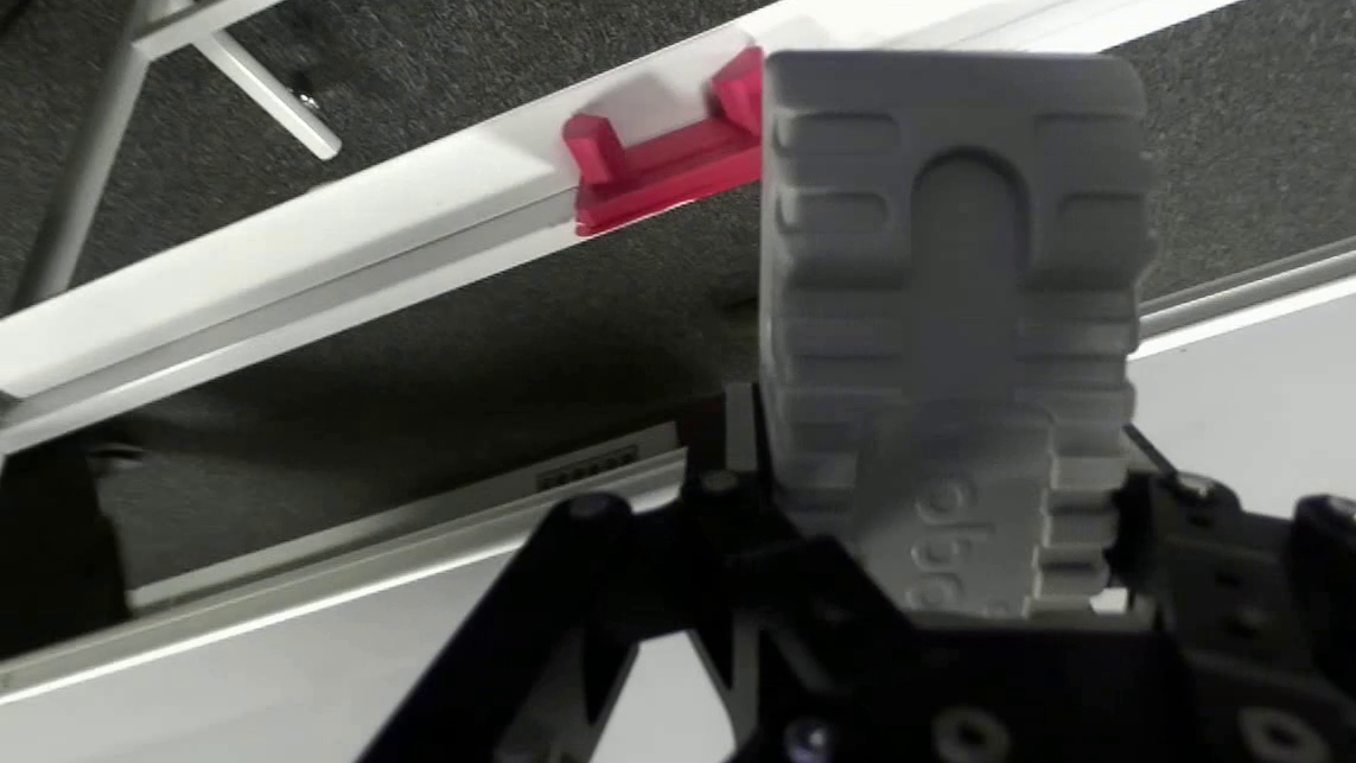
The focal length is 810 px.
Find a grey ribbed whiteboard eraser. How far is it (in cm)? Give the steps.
Position in the image: (960, 266)
Opposite edges: (759, 331), (1137, 338)
Size in the image = sqrt((1137 - 759)**2 + (338 - 331)**2) = 378 px
Physical size ~ 5.8 cm
Depth = focal length * physical size / size in the image = 810 * 5.8 / 378 = 12.4 cm
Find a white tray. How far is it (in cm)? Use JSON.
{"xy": [295, 228], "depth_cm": 49.8}
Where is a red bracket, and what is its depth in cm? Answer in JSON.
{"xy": [664, 164], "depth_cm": 46.4}
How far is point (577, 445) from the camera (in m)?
2.18
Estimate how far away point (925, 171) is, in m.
0.12
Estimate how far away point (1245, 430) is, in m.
0.34
